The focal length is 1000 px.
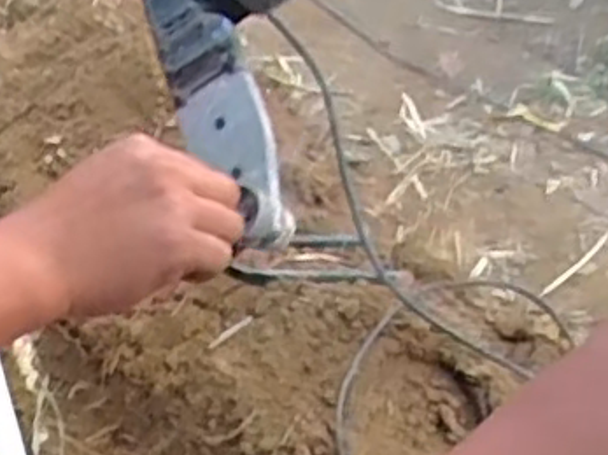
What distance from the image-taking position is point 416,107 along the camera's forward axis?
1.409m

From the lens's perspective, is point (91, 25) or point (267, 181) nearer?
point (267, 181)

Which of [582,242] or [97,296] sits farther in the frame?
[582,242]

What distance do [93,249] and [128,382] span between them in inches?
21.21

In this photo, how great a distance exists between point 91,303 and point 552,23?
1.300 m

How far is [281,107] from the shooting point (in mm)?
1351

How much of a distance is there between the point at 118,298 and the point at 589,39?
1.267 meters

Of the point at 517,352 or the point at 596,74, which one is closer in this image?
the point at 517,352

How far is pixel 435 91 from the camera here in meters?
1.460

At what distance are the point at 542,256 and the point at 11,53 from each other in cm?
79.1

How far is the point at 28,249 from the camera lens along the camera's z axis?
0.478 meters

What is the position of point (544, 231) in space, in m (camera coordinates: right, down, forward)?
(0.284, 0.005, 1.232)

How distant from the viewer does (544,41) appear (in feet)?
5.237

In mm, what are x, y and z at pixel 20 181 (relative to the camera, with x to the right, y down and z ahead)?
(-364, -59, 1256)

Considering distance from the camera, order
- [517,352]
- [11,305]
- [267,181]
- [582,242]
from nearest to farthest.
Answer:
[11,305], [267,181], [517,352], [582,242]

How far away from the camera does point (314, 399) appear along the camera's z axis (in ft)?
3.011

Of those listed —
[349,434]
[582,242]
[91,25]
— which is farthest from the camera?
[91,25]

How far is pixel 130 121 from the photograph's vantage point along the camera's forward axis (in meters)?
1.236

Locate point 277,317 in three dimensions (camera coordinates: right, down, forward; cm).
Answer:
(-2.6, 8.7, 97.1)

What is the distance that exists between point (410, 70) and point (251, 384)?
0.705 m

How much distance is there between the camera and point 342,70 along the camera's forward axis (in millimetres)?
1482

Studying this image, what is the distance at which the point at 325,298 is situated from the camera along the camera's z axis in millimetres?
977

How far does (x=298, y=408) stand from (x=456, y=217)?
1.393 ft
